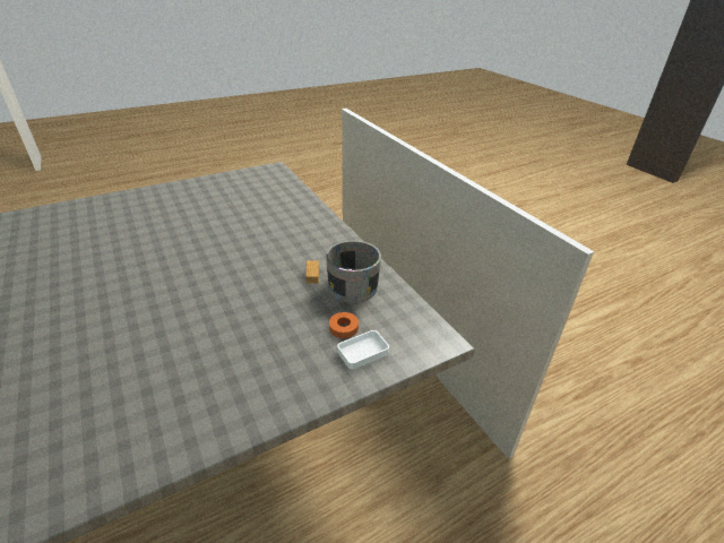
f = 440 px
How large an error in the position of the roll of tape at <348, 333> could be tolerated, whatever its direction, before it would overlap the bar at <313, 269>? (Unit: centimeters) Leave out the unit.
15.0
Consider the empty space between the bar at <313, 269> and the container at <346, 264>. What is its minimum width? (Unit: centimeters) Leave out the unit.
2.8
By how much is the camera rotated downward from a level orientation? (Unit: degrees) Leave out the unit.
36
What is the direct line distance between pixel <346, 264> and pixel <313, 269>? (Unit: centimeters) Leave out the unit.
8.8
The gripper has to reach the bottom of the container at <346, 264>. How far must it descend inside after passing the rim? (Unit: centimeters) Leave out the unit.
9.6
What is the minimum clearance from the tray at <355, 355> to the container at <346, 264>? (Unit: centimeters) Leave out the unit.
12.0
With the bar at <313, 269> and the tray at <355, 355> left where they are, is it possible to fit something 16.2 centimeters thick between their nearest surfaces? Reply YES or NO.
YES
